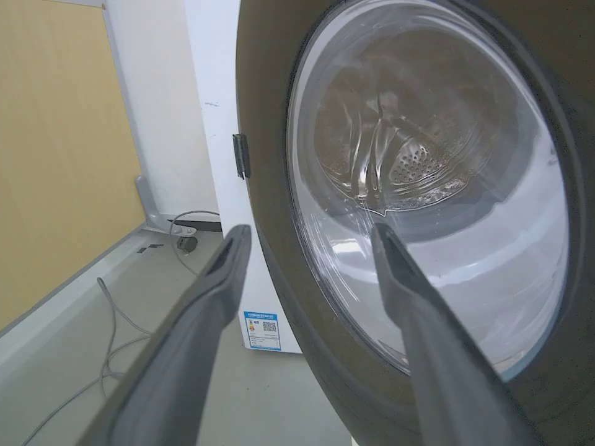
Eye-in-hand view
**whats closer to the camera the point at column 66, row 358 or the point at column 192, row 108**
the point at column 66, row 358

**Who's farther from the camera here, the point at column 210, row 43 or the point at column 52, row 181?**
the point at column 52, row 181

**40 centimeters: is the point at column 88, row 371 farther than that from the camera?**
yes

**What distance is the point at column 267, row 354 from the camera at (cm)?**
~68.9 centimeters

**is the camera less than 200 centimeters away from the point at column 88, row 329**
yes

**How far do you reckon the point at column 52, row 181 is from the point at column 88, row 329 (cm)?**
~39.5 centimeters

